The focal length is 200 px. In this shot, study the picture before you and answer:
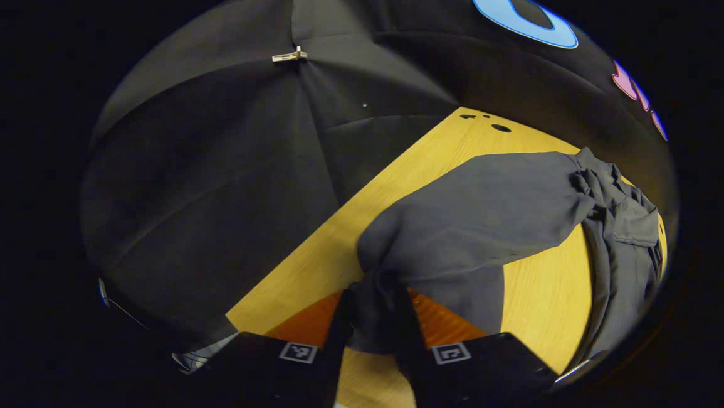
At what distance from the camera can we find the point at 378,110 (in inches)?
21.94

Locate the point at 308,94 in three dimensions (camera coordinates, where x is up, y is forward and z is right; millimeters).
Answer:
(347, 471, -154)

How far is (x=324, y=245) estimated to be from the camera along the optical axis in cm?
18.9

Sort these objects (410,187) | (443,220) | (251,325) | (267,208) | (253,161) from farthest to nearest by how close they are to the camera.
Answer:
(267,208), (253,161), (410,187), (443,220), (251,325)

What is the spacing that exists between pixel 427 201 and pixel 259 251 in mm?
551

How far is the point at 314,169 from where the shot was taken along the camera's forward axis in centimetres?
59.5

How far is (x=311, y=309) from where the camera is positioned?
10.5 cm

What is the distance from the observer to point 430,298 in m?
0.124

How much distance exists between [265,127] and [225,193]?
0.703 feet

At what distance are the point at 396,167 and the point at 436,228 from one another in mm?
155

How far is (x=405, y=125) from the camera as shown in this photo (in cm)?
59.3

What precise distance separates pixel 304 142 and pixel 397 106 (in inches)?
12.01

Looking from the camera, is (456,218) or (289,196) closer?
(456,218)

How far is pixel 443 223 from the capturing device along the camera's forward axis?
17.5 cm

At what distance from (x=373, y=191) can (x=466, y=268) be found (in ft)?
0.510

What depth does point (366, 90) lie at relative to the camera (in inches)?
19.91

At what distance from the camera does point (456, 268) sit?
13.8 cm

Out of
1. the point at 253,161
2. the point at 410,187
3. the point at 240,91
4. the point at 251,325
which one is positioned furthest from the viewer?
the point at 253,161

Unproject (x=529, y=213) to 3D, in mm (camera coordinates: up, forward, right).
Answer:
(-11, 177, 199)

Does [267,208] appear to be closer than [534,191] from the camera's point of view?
No

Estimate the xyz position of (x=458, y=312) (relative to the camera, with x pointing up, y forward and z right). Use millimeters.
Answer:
(-86, 110, 67)

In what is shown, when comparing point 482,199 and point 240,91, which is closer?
point 482,199

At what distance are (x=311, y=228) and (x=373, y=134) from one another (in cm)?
41.5
